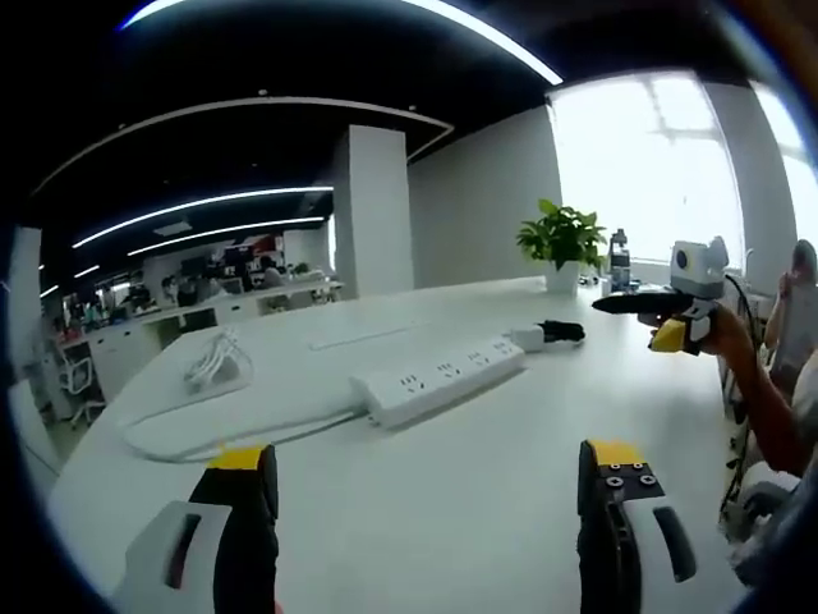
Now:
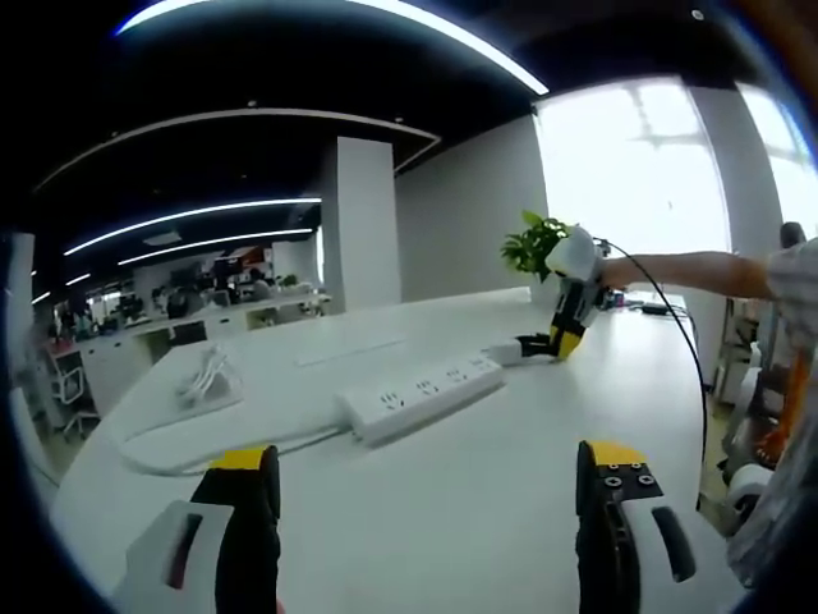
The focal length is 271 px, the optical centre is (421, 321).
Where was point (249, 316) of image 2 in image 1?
[260, 303]
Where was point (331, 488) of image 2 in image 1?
[346, 475]
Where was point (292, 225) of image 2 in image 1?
[303, 214]
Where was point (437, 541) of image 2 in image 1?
[464, 534]
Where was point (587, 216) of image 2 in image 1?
[601, 205]
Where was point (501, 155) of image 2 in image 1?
[515, 144]
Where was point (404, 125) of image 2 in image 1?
[417, 114]
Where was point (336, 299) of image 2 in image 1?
[349, 286]
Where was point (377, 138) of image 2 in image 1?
[390, 127]
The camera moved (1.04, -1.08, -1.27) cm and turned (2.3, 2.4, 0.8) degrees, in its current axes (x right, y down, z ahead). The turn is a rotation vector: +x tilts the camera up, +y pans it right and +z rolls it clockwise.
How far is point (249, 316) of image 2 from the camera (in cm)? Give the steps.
Same point in image 1: (260, 303)
Lens distortion: too large to triangulate
Estimated depth ≈ 207.0 cm
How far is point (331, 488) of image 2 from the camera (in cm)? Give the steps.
Same point in image 1: (346, 475)
Lens distortion: too large to triangulate
Estimated depth ≈ 17.3 cm
